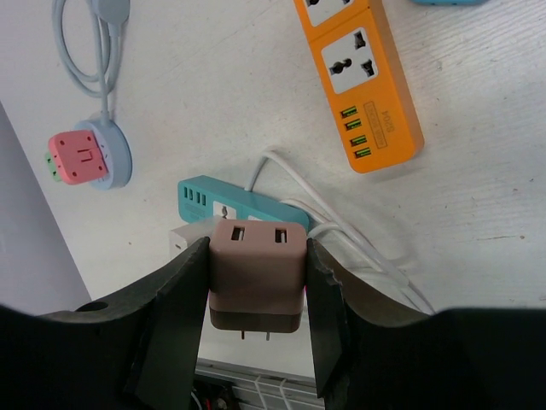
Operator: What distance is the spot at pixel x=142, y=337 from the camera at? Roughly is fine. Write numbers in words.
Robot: Seven centimetres.
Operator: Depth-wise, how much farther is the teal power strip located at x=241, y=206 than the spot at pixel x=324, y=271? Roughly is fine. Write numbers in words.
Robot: Twenty-two centimetres.
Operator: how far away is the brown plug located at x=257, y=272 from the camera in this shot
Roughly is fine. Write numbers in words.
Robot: Thirteen centimetres.
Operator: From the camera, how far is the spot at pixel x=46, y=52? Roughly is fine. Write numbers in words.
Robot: Fifty centimetres.
